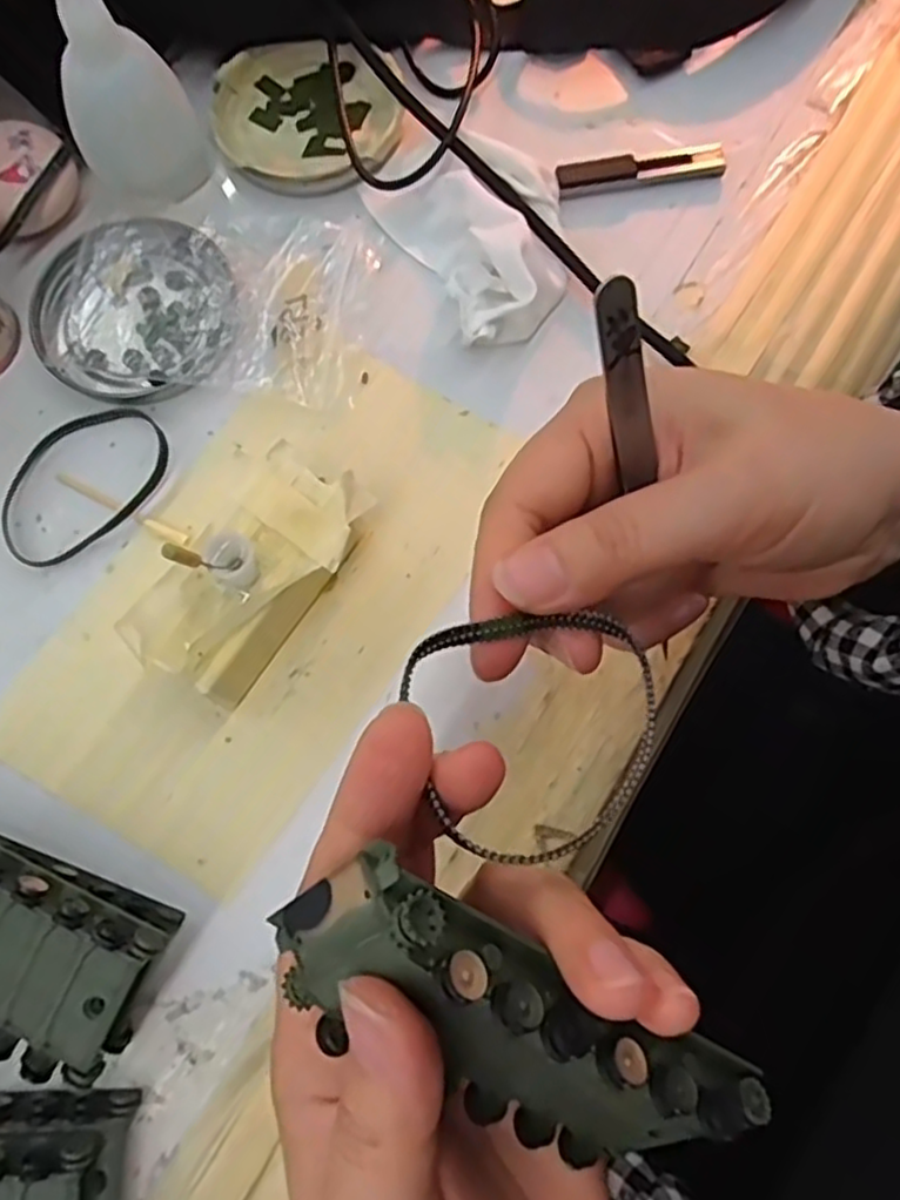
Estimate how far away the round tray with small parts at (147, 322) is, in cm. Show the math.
Endpoints: (28, 314), (240, 314)
Physical size ≈ 8.4 cm
Size in pixels = 240 − 28 = 212 px
Focal length ≈ 800 px
Distance from the camera = focal length × physical size ÷ size in pixels = 800 × 8.4 ÷ 212 = 31.7 cm
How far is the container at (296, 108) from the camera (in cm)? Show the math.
Endpoints: (210, 116), (403, 116)
Physical size ≈ 8.2 cm
Size in pixels = 403 − 210 = 193 px
Distance from the camera = focal length × physical size ÷ size in pixels = 800 × 8.2 ÷ 193 = 34.0 cm
